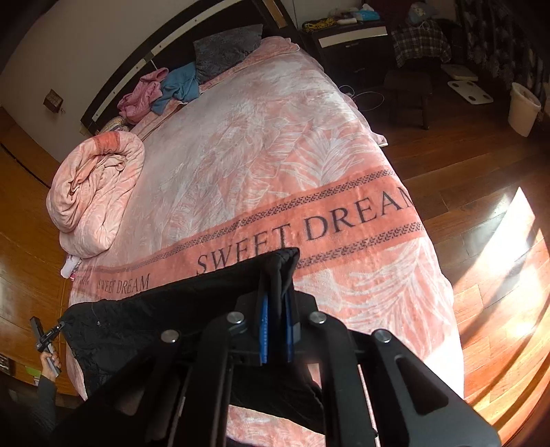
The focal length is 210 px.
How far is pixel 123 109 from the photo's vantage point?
1.074 metres

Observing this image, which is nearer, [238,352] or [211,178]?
[238,352]

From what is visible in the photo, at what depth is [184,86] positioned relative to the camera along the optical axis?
92.1cm

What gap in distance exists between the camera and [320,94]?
1.593 ft

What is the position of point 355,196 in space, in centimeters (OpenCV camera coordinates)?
(12.5, -4.6, 31.1)

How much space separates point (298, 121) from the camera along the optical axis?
17.77 inches

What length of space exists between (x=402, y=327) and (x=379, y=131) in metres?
0.984

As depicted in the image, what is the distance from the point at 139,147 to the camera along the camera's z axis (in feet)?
2.485

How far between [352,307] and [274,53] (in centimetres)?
111.4

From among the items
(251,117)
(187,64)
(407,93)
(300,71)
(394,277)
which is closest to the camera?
(394,277)

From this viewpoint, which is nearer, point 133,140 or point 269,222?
point 269,222

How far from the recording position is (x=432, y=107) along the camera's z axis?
0.799 metres

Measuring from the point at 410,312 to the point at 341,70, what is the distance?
129.5 cm

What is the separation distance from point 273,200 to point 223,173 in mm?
170

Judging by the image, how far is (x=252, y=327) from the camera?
0.073 meters

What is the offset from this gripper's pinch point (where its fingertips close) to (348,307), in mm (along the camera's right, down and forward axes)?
(90, 66, 112)

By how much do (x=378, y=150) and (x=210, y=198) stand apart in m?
0.358

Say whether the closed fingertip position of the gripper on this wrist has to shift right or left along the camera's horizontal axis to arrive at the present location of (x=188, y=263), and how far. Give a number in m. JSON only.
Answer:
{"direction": "left", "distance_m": 0.173}

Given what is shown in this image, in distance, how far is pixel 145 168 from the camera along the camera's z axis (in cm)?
77.1

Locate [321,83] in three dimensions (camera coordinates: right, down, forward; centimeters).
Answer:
(13.6, -42.7, 52.1)

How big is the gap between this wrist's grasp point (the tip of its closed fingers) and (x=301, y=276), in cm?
16.2

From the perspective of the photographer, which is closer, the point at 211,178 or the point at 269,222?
the point at 269,222

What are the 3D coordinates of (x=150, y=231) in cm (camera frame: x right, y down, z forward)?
(-34.7, 1.7, 51.1)

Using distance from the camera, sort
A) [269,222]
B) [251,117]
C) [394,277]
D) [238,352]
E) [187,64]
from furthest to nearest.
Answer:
[187,64] → [251,117] → [269,222] → [394,277] → [238,352]

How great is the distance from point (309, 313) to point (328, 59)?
1309mm

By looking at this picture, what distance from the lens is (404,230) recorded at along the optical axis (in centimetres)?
25.7

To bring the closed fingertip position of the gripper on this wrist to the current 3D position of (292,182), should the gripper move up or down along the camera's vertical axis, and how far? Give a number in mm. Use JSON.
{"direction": "up", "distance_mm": 114}
